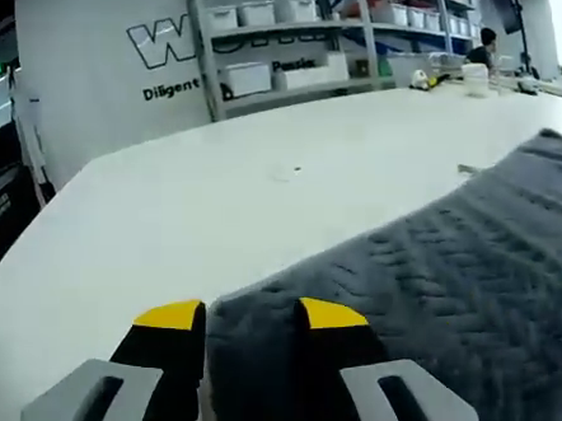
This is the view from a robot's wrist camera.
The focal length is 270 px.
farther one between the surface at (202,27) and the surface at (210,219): surface at (202,27)
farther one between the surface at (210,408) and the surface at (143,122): surface at (143,122)
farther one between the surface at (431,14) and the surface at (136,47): surface at (431,14)
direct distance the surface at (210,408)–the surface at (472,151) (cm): 45
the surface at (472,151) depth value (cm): 34
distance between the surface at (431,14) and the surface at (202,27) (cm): 281
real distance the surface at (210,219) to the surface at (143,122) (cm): 235
